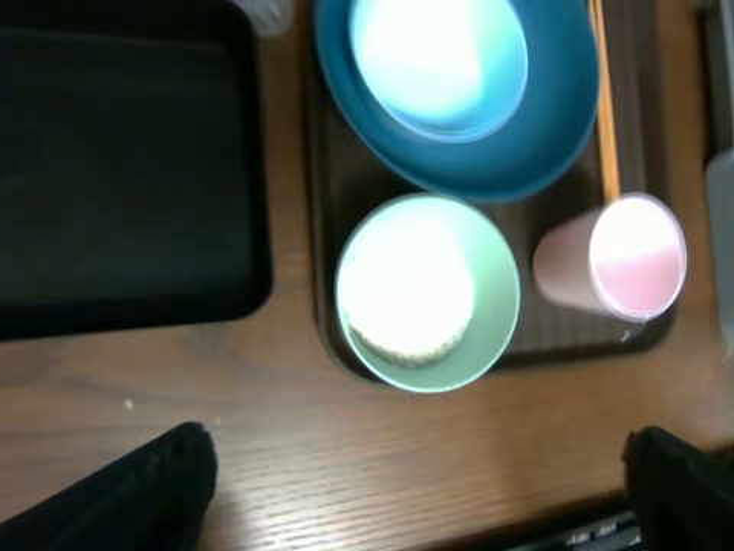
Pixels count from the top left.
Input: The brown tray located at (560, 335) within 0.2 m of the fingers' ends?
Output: nope
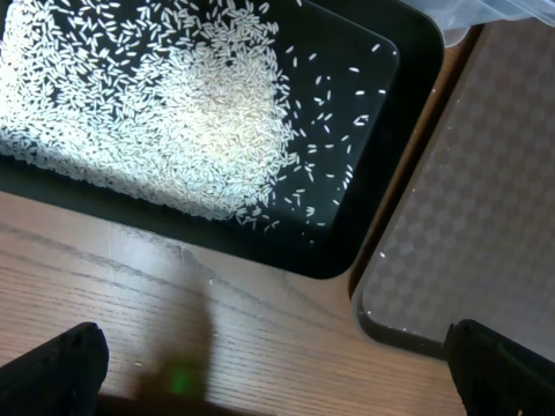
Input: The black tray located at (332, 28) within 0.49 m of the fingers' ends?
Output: yep
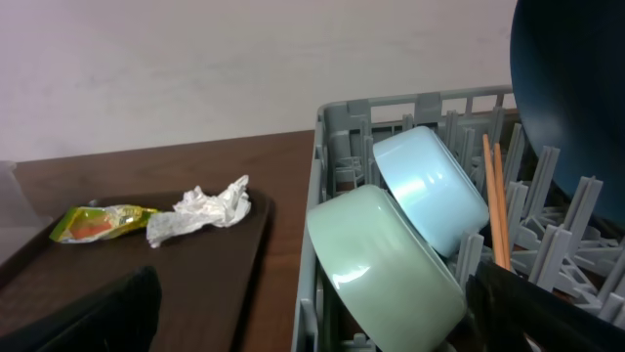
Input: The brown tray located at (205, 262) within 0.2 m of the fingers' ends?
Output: nope
